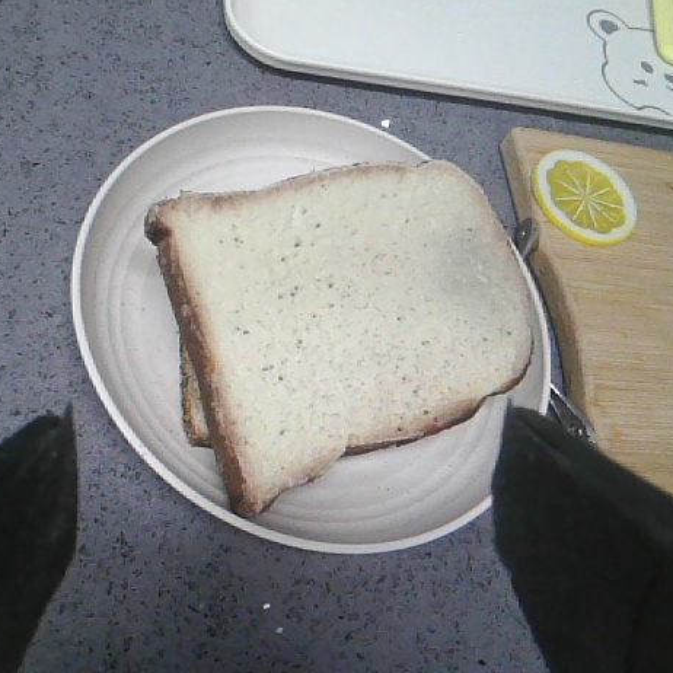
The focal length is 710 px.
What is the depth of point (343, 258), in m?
0.265
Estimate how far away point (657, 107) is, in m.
0.461
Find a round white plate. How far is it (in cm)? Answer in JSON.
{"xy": [401, 497], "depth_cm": 27.4}
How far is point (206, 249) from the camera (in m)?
0.248
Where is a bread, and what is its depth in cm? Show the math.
Position in the image: (351, 305)
Edges: (281, 183), (398, 442)
Size in pixels = sqrt((398 - 281)^2 + (442 - 183)^2) = 284 px
True size ≈ 10.2 cm
Distance from the camera = focal length * true size / size in pixels = 710 * 10.2 / 284 = 25.5 cm
